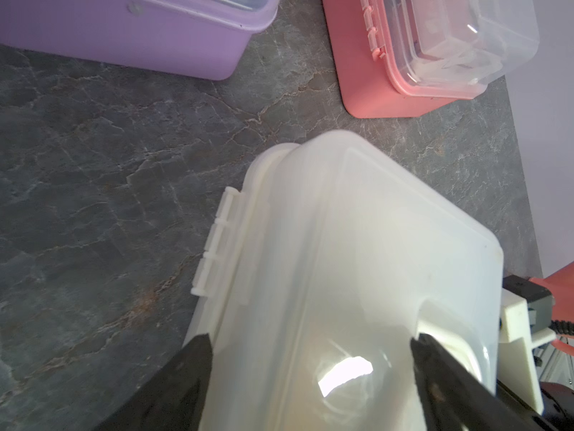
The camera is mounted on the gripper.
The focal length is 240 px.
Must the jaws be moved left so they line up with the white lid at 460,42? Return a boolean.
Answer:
false
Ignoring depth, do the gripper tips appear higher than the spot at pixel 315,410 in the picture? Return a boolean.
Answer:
True.
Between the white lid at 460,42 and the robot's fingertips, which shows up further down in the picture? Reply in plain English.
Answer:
In the picture, the robot's fingertips appear further down.
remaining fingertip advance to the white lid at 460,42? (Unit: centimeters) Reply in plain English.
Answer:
Along the gripper's pointing direction, the white lid at 460,42 lies ahead of the fingertips by 14.9 cm.
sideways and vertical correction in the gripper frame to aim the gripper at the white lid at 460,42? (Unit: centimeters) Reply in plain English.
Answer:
To center the white lid at 460,42 on the tool axis, the gripper moves 11.3 cm to the right and 11.2 cm up.
